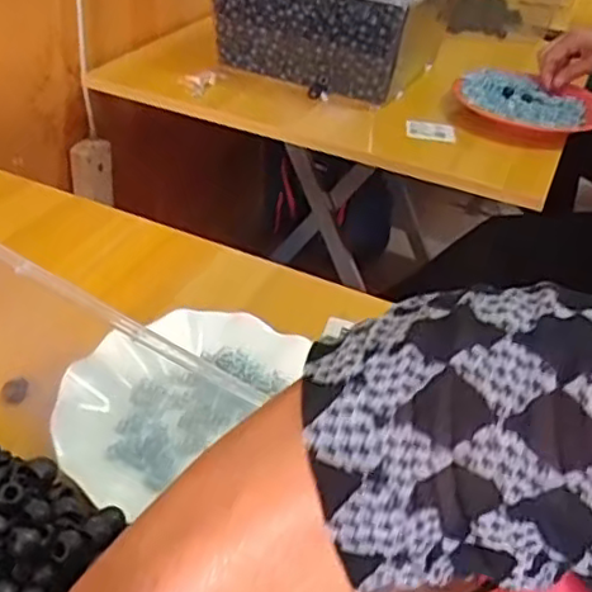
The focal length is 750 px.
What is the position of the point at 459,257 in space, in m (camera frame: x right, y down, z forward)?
(0.264, -0.062, 1.224)

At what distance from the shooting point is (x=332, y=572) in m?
0.236

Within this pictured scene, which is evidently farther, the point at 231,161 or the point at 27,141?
the point at 231,161

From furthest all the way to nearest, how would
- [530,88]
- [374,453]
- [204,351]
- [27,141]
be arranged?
[530,88] > [27,141] > [204,351] > [374,453]

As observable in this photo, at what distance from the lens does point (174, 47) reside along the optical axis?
1.057 metres

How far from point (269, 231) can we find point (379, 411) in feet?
4.311

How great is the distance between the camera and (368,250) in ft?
5.312

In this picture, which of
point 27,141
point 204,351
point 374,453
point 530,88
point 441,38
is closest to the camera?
point 374,453

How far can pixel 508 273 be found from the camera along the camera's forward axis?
1.198 meters

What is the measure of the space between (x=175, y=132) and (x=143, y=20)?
1.075ft

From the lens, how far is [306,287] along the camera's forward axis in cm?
67.0

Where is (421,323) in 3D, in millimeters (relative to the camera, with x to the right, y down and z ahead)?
(40, 9, 243)

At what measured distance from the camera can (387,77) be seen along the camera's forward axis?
0.943 meters

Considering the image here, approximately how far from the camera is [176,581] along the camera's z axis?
0.232 m

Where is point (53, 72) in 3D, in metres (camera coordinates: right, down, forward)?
(-0.309, -0.285, 0.940)

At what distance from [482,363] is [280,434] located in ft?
0.213

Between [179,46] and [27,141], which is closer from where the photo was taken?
[27,141]

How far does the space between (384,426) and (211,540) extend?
0.063m

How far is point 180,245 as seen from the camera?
27.27 inches

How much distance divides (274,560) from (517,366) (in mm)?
92

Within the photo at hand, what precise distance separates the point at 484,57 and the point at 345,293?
35.58 inches

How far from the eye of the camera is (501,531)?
0.751 ft

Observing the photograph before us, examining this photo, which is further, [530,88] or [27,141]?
[530,88]
